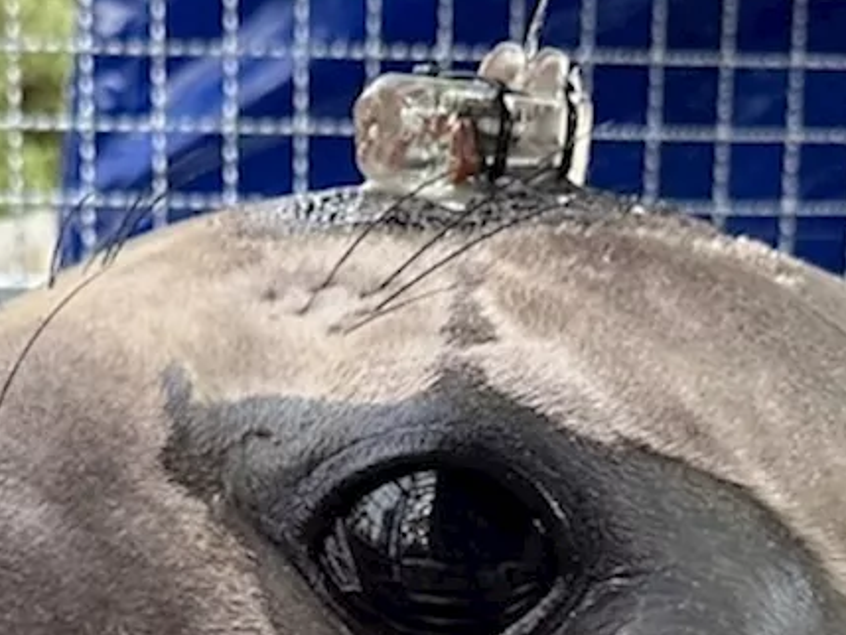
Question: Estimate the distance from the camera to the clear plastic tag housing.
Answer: 743 millimetres

